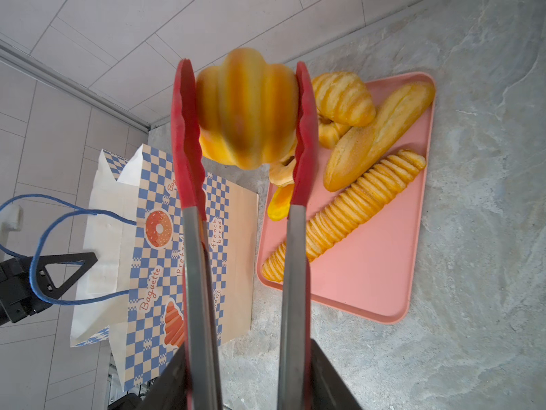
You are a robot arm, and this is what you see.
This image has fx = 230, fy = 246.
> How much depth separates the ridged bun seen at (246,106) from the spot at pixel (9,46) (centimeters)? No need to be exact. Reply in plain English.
Estimated 40 cm.
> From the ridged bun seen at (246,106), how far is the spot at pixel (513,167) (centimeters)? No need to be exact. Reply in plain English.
Around 40 cm, point to point.
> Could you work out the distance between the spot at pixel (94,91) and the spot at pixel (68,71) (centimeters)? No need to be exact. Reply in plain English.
Around 8 cm.
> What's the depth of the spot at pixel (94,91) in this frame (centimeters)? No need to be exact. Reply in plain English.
It's 66 cm away.
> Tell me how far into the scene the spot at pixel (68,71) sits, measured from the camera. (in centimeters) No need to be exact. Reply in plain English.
58 cm.
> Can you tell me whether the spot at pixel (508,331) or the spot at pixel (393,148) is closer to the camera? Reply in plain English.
The spot at pixel (508,331) sits closer.
